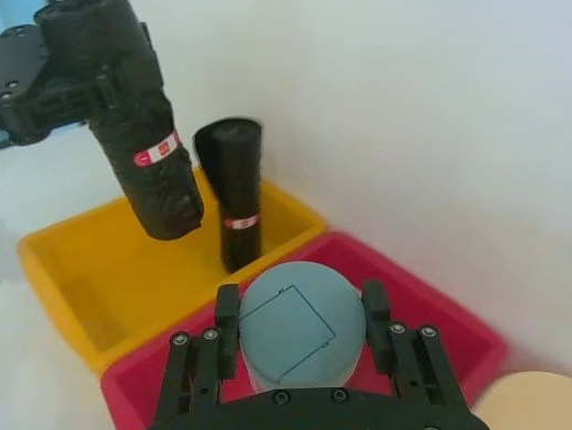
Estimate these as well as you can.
The distance between the lens and the spot at x=387, y=38 is 11.9 inches.
Looking through the camera, the similar sticker at pixel x=241, y=224 is about 16.3 inches away.
The range from the camera to the garbage bag at pixel x=127, y=93 is 8.4 inches.
By my estimate, the slimmer black roll at pixel x=232, y=176 is 14.7 inches from the camera.
Taking depth into account, the similar sticker at pixel x=241, y=224 and the garbage bag at pixel x=127, y=93 are 8.5 inches apart.
The depth of the spot at x=567, y=158 is 9.7 inches.
The spot at x=170, y=247 has a depth from the camera of 19.2 inches.
